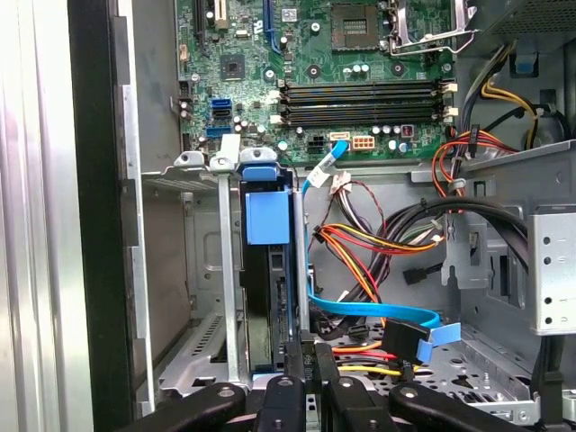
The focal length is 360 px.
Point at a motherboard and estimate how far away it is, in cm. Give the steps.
Position in the image: (294, 76)
Endpoints: (179, 82), (453, 82)
Apparent size = 453 - 179 = 274 px
Actual size ~ 23.9 cm
Distance = focal length * actual size / apparent size = 360 * 23.9 / 274 = 31.4 cm
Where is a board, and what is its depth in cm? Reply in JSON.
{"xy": [253, 94], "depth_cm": 32.0}
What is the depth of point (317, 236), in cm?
31.1
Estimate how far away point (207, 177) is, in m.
0.22
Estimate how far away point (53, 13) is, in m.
0.33
